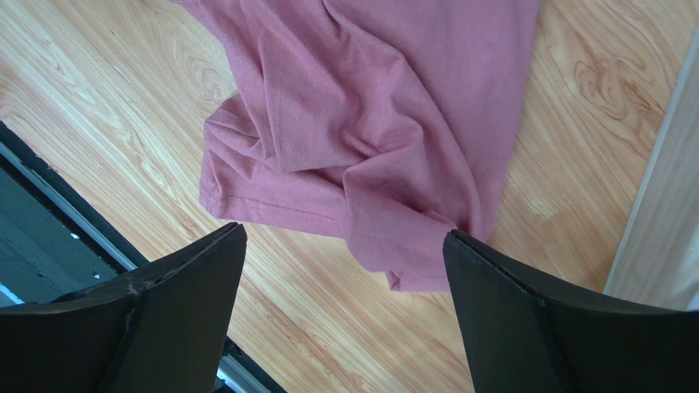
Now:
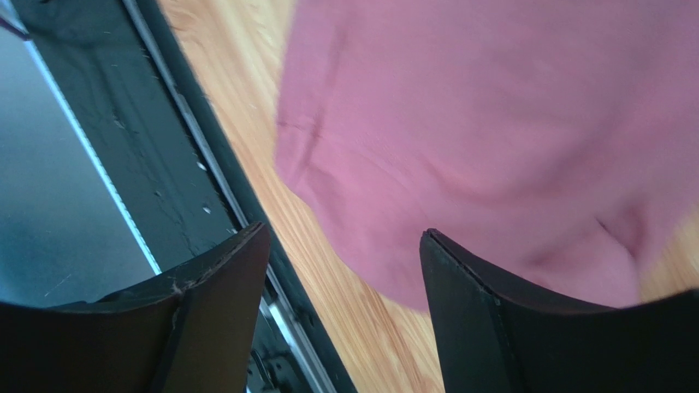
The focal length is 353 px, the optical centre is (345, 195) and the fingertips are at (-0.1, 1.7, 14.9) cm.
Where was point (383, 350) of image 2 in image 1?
[305, 359]
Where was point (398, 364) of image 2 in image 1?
[323, 369]
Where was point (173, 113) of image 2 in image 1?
[25, 191]
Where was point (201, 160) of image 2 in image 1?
[73, 229]
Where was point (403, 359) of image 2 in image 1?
[326, 362]
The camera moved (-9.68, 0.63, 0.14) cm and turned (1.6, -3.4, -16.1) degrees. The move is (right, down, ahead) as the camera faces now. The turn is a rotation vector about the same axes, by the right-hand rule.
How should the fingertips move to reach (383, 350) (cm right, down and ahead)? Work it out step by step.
In image 1: (305, 359)
Lens distortion: small
With the camera's turn undone = (305, 359) rotated by (-1.6, 3.4, 16.1) degrees = (280, 355)
Shift in x = 280 - 383 = -103 px
Pixels from centre = 280 - 345 = -65 px
Depth = (focal length · move right - pixels from centre · move ahead) / shift = (353 · (-9.68) - (-65) · 0.14) / (-103) = (-3417.04 - (-9.1)) / (-103) = -3407.94 / (-103) = 33.1 cm
Right of the camera = (x - centre x) · depth / focal length = (383 - 345) · 33.1 / 353 = 3.6 cm
Down from the camera = (y - centre y) · depth / focal length = (350 - 195) · 33.1 / 353 = 14.5 cm
From the fingertips = (right, down, depth) - fingertips = (3.6, 14.5, 33.1) - (-0.1, 1.7, 14.9) = (3.7, 12.8, 18.2) cm
Between the fingers? no
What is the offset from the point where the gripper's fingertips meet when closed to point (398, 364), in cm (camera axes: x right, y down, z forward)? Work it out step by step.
In image 1: (323, 369)
Lens distortion: small
With the camera's turn undone = (323, 369) rotated by (-1.6, 3.4, 16.1) degrees = (294, 370)
Shift in x = 294 - 398 = -104 px
Pixels from centre = 294 - 345 = -51 px
Depth = (focal length · move right - pixels from centre · move ahead) / shift = (353 · (-9.68) - (-51) · 0.14) / (-104) = (-3417.04 - (-7.14)) / (-104) = -3409.9 / (-104) = 32.8 cm
Right of the camera ≈ 5.0 cm
Down from the camera ≈ 15.9 cm
From the fingertips = (right, down, depth) - fingertips = (5.0, 15.9, 32.8) - (-0.1, 1.7, 14.9) = (5.1, 14.2, 17.9) cm
Between the fingers? no
